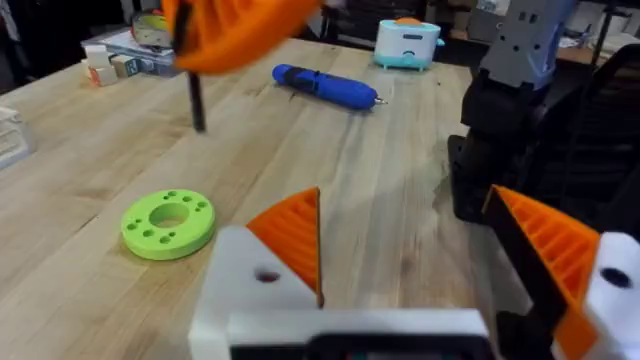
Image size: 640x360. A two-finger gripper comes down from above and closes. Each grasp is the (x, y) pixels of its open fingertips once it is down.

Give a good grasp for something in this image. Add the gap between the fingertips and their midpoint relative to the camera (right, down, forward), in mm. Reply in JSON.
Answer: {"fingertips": [[168, 224], [213, 258]], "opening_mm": 69, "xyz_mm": [-126, 56, 361]}

